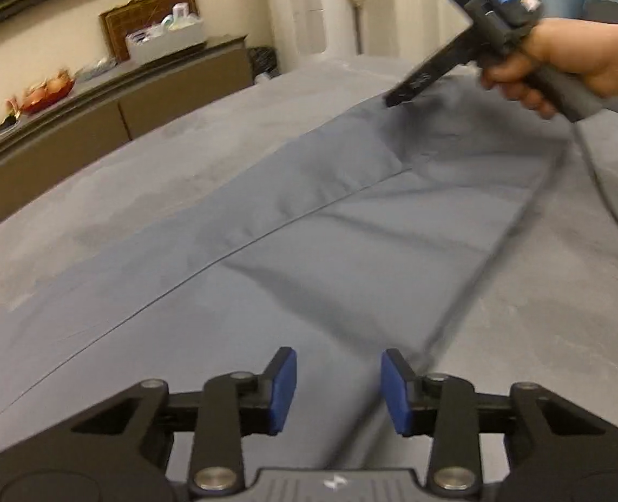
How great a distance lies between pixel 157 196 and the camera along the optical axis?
1.241ft

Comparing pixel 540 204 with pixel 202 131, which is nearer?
pixel 540 204

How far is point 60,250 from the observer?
1.121 feet

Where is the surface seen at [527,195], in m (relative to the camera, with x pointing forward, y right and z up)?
(0.269, 0.163, 0.044)

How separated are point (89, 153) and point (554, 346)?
141.0 cm

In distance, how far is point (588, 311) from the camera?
0.626ft

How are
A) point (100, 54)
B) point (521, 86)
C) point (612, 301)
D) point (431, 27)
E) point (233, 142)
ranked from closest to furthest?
point (612, 301) < point (521, 86) < point (233, 142) < point (100, 54) < point (431, 27)

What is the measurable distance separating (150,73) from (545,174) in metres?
1.359

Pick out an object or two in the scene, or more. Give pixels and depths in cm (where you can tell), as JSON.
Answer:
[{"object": "grey-blue garment", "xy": [334, 235]}, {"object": "grey bed", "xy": [605, 310], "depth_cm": 18.8}]

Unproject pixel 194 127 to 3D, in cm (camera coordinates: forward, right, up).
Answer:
(51.0, -15.6, 16.6)

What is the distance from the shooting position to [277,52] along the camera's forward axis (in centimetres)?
178.4

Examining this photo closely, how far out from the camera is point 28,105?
108.2 centimetres

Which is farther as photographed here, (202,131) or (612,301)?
(202,131)

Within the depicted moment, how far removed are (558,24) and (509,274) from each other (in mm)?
177

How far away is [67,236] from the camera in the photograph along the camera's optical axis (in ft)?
1.179

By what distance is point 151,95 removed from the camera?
1277mm

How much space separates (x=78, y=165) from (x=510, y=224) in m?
1.355

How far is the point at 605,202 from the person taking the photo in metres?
0.260
